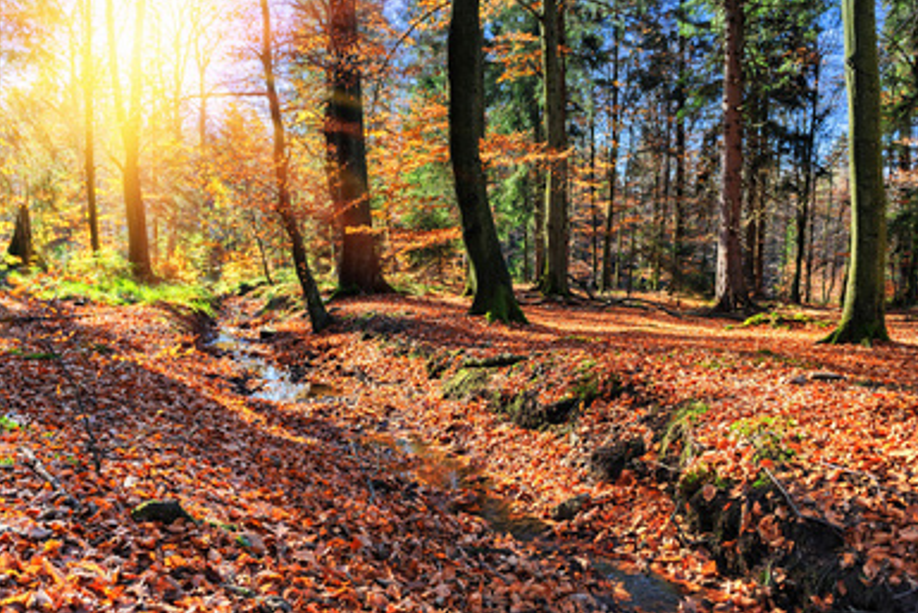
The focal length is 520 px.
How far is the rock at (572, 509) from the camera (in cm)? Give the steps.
Edge pixels: (555, 520), (584, 493)
Actual span ≈ 41.1 cm
Span in pixels = √((584 - 555)² + (520 - 493)²) = 40 px
Depth = focal length · actual span / span in pixels = 520 · 41.1 / 40 = 534.3 cm
